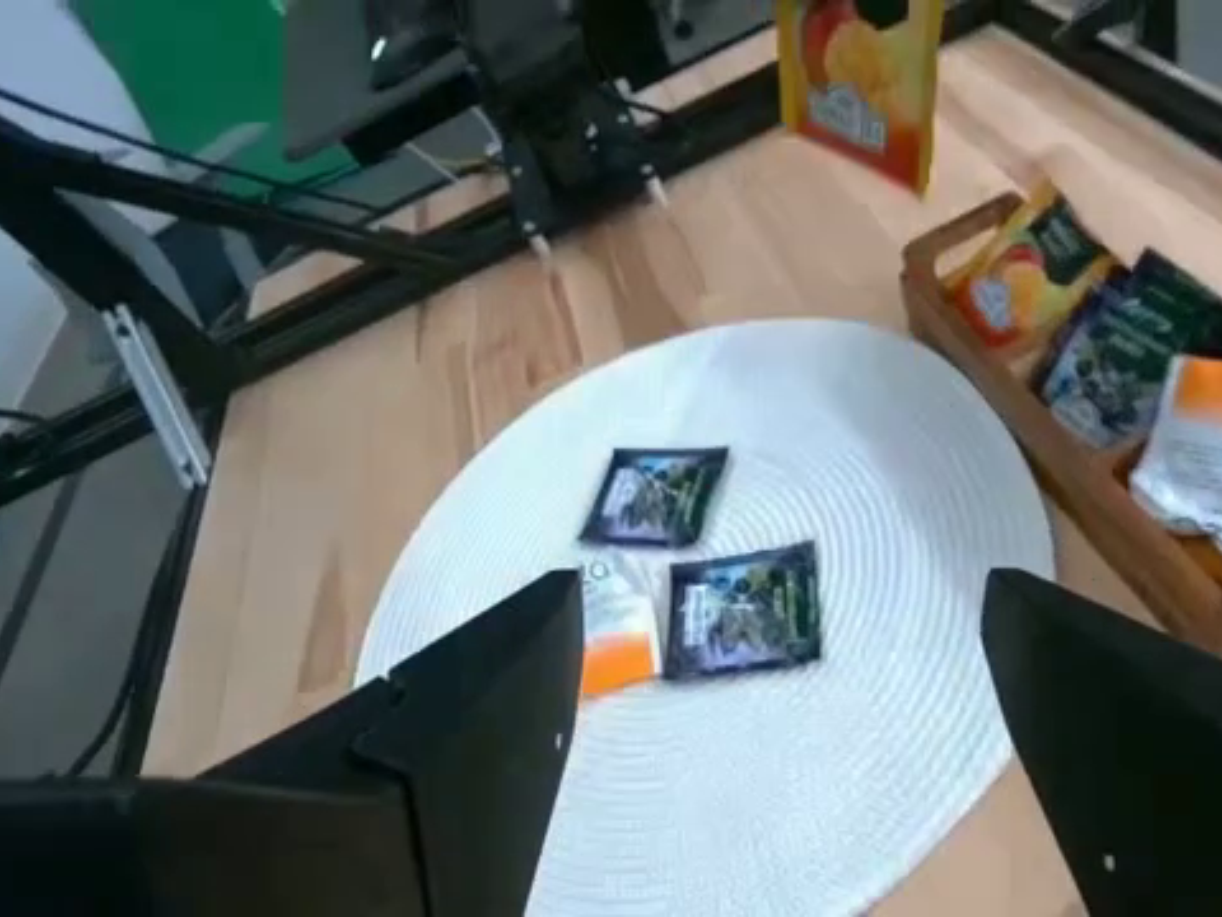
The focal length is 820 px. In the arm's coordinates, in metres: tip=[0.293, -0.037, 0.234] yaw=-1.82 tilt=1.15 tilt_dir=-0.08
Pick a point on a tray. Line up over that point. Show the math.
Tray: pixel (1215, 546)
Going straight down, the gripper lands: below the picture
Offset right in the picture ≈ 0.107 m
Offset up in the picture ≈ 0.119 m
Picture right, in the arm's axes = (cos(yaw), sin(yaw)) = (cos(-1.82), sin(-1.82)) = (-0.247, -0.969)
Picture up, in the arm's axes = (-sin(yaw), cos(yaw)) = (0.969, -0.247)
Move = offset right × picture right + offset up × picture up = 0.107 × (-0.247, -0.969) + 0.119 × (0.969, -0.247) = (0.089, -0.133) m
Goal = tip + move = (0.293, -0.037) + (0.089, -0.133) = (0.382, -0.170) m
Length of the move = √(0.089² + (-0.133)²) = 0.160 m
Lined up to begin with (within 0.02 m)? 0.160 ≥ 0.02, so no
